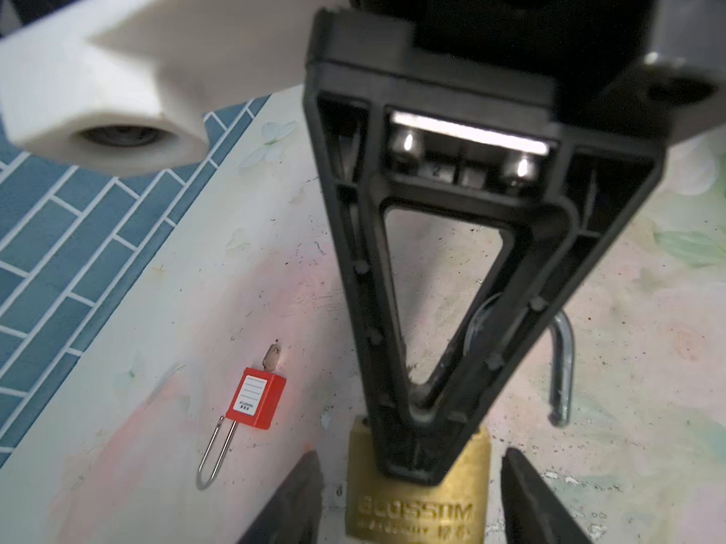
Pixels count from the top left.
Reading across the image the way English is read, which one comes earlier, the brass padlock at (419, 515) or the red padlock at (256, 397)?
the red padlock
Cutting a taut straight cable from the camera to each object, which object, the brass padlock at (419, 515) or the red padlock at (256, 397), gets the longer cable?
the red padlock
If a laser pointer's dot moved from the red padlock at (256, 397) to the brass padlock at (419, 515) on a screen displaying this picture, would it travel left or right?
right
